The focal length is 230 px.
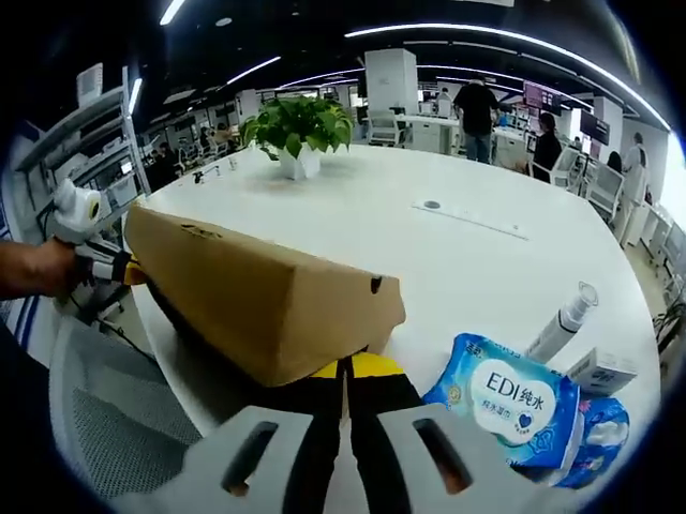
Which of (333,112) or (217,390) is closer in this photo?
(217,390)

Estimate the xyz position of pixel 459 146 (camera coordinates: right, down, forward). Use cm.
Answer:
(152.7, -141.6, 246.1)

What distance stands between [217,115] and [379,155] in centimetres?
667.9

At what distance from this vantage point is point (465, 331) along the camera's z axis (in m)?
0.240

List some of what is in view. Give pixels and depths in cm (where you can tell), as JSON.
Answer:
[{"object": "white tube", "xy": [566, 321]}, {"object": "blue wrapped packet", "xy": [600, 450]}, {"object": "small white carton", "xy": [602, 372]}, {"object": "lid", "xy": [257, 300]}, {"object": "blue-and-white tissue pack", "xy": [504, 398], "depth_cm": 13.1}]

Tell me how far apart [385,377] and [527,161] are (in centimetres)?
287.1

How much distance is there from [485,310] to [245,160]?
1379 mm

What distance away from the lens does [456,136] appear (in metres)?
2.747

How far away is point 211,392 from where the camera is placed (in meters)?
0.197

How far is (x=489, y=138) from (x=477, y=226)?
2.506 metres

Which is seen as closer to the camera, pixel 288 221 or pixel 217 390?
pixel 217 390

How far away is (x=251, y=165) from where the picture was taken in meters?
1.043

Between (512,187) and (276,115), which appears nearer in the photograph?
(276,115)

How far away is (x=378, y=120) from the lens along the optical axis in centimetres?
292.8

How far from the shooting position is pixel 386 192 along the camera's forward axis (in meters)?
0.582

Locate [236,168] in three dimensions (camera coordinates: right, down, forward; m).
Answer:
(-0.579, -0.457, 1.060)

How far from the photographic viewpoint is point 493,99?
65.79 inches

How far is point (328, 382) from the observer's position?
8.2cm
